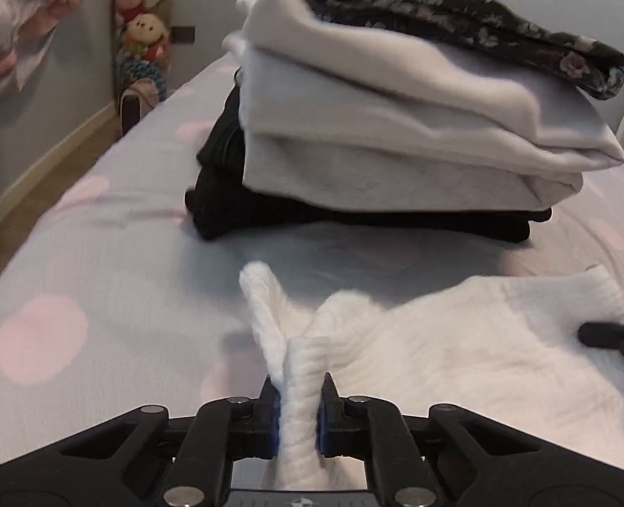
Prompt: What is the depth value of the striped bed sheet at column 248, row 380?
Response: I don't see any striped bed sheet in this image.

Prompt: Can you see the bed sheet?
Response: yes

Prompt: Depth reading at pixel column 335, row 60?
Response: 7.1 inches

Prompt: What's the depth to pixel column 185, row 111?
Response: 19.6 inches

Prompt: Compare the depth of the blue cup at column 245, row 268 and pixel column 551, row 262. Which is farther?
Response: I can't spot any blue cup.

